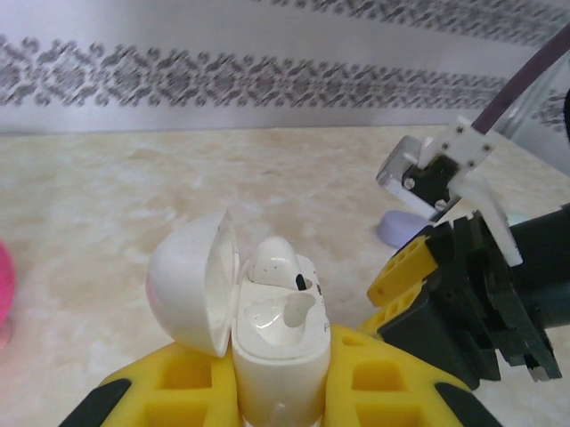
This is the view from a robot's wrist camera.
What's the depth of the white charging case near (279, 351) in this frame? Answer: Roughly 66 millimeters.
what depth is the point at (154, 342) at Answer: Depth: 250 millimeters.
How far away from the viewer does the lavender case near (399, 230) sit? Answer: Roughly 375 millimeters from the viewpoint.
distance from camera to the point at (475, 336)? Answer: Close to 179 millimeters.
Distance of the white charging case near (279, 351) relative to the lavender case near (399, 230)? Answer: They're about 334 millimeters apart.
